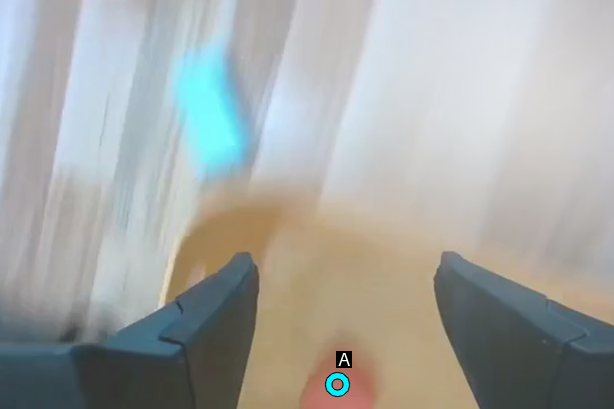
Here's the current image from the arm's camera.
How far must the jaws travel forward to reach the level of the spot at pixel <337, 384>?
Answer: 73 millimeters.
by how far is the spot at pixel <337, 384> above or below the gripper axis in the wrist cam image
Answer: Down: 119 millimeters.
